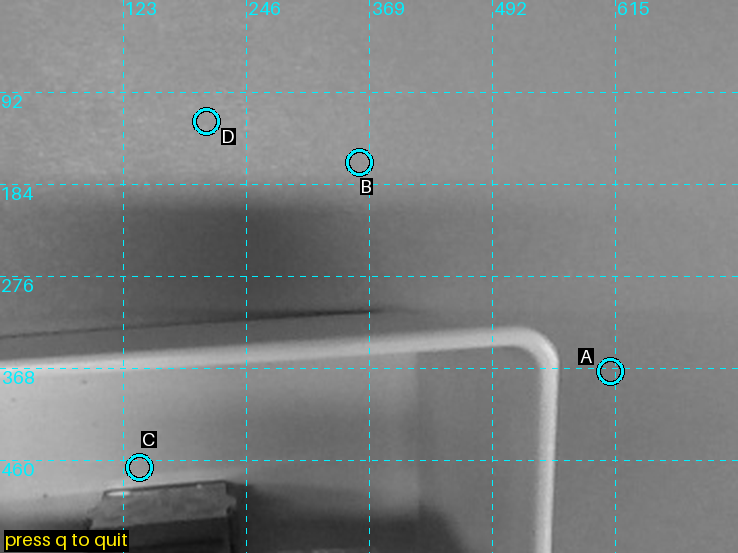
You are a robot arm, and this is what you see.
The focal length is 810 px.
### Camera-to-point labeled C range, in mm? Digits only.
197

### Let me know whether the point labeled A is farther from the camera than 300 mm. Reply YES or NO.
NO

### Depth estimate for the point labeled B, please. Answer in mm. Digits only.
202

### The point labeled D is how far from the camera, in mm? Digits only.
193

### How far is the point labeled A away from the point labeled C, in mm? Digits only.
126

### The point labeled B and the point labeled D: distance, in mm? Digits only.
38

